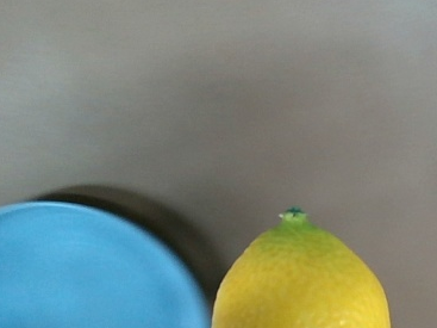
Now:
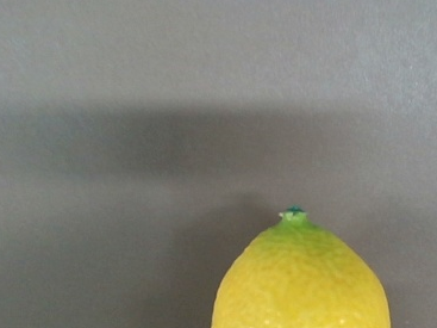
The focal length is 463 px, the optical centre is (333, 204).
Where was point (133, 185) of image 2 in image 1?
[391, 186]
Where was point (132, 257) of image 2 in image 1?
[397, 229]
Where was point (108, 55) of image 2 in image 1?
[362, 114]
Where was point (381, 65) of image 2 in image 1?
out of view
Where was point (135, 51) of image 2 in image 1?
[377, 107]
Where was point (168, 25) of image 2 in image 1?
[394, 85]
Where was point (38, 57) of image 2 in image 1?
[321, 128]
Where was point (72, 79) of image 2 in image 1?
[342, 134]
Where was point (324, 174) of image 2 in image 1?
out of view
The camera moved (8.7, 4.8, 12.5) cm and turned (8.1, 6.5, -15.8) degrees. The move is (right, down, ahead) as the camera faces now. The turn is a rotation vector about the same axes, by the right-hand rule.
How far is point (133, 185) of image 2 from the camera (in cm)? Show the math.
Same point in image 1: (391, 186)
Lens distortion: small
With the camera's turn undone = (391, 186) rotated by (-8.1, -6.5, 15.8) degrees = (333, 260)
Shift in x = 333 - 133 = 200 px
Pixels from centre = 333 - 333 = 0 px
Depth = (focal length · move right - pixels from centre · move ahead) / shift = (463 · 8.7 - 0 · 12.5) / 200 = (4028.1 - 0) / 200 = 4028.1 / 200 = 20.1 cm
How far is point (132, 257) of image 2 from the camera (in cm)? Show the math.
Same point in image 1: (397, 229)
Lens distortion: small
With the camera's turn undone = (397, 229) rotated by (-8.1, -6.5, 15.8) degrees = (327, 304)
Shift in x = 327 - 132 = 195 px
Pixels from centre = 327 - 333 = -6 px
Depth = (focal length · move right - pixels from centre · move ahead) / shift = (463 · 8.7 - (-6) · 12.5) / 195 = (4028.1 - (-75)) / 195 = 4103.1 / 195 = 21.0 cm
